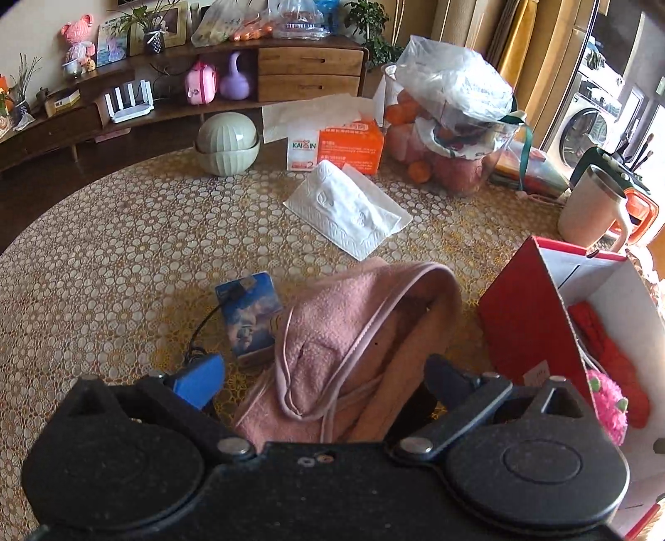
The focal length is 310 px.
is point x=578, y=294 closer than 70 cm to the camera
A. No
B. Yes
B
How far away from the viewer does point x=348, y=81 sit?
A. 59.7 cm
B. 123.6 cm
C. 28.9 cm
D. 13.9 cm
B
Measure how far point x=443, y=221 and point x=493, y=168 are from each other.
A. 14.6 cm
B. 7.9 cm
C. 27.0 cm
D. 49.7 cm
A
